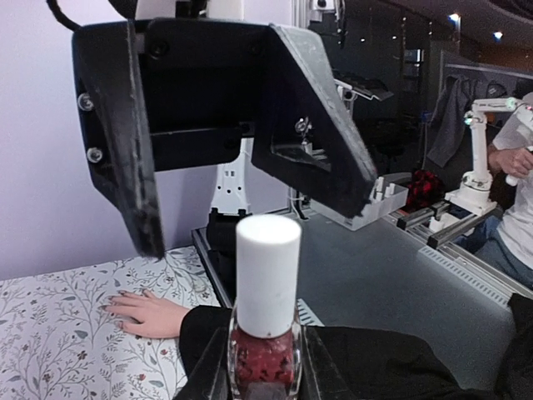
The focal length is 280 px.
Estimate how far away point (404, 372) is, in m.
0.28
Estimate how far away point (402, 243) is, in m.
0.64
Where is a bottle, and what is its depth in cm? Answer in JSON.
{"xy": [265, 329], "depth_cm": 6.8}
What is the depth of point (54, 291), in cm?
46.7
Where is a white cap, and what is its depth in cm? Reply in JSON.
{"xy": [267, 237], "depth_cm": 6.2}
